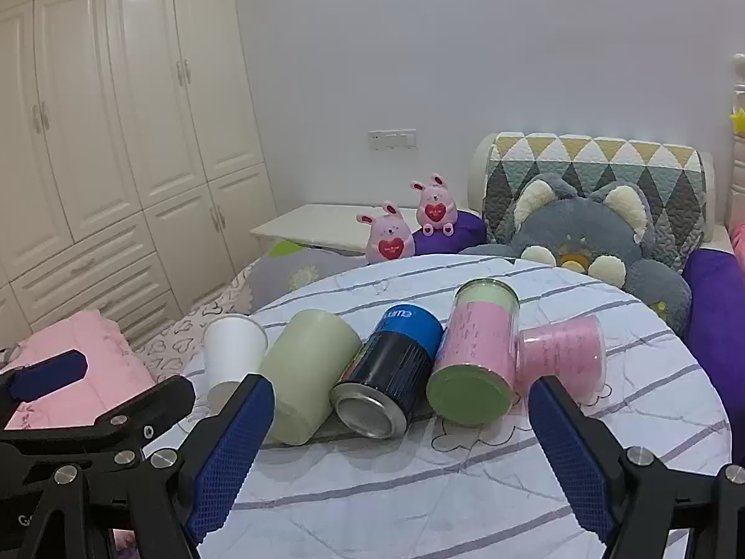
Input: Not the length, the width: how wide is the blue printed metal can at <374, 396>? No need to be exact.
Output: Approximately 6 cm
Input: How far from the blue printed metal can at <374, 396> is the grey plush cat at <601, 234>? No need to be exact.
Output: Approximately 77 cm
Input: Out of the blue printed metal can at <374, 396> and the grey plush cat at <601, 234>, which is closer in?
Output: The blue printed metal can
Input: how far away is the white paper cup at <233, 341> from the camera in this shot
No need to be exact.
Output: Approximately 34 cm
